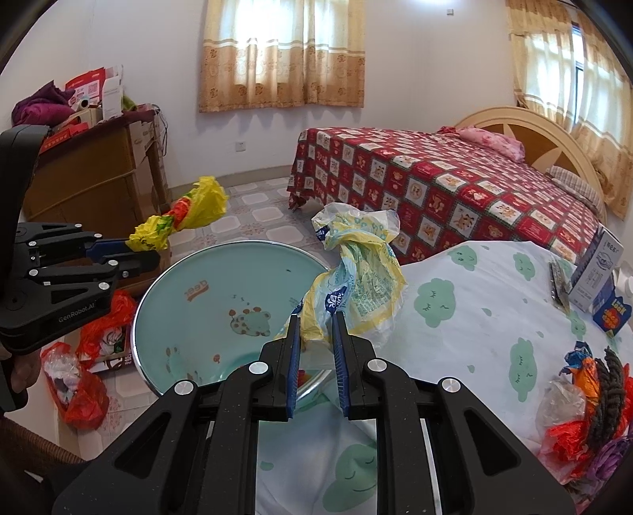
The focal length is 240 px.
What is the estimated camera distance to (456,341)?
17.8 centimetres

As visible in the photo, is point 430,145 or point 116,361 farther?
point 430,145

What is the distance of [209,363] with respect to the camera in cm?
34.4

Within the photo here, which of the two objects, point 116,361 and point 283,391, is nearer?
point 283,391

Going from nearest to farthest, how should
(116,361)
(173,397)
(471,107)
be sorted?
(173,397) → (116,361) → (471,107)

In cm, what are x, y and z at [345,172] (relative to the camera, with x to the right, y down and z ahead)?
(14.2, -38.5, 102.7)

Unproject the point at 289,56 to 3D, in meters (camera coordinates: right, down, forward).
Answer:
(-0.194, -1.672, 1.480)

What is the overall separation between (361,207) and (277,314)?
2.466ft

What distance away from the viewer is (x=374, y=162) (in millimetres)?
842

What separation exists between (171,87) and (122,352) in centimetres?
180.3

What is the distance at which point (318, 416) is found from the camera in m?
0.18

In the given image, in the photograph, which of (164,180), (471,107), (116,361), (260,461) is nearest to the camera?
(260,461)

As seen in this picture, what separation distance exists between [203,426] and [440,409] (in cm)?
7.2

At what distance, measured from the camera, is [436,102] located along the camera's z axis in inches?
85.95

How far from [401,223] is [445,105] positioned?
2.43 metres

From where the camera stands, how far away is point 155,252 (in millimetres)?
165

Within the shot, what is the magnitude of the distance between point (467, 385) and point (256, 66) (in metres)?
2.14

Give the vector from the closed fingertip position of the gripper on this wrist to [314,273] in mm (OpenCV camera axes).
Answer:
(0, -21, 158)

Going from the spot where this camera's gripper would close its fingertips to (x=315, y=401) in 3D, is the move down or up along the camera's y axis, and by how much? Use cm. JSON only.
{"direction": "down", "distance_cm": 9.2}

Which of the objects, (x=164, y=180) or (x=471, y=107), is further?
(x=471, y=107)

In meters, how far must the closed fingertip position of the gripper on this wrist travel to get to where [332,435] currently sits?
0.10

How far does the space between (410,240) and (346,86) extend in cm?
190.2

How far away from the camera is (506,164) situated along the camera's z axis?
3.692 ft

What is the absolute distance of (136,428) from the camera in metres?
0.04

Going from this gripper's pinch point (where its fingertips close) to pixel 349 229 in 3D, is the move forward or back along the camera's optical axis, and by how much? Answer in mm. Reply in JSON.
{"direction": "forward", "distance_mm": 29}

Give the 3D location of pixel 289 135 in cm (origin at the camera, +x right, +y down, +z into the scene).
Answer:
(-21.8, -113.2, 200.8)

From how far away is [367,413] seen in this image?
62 millimetres
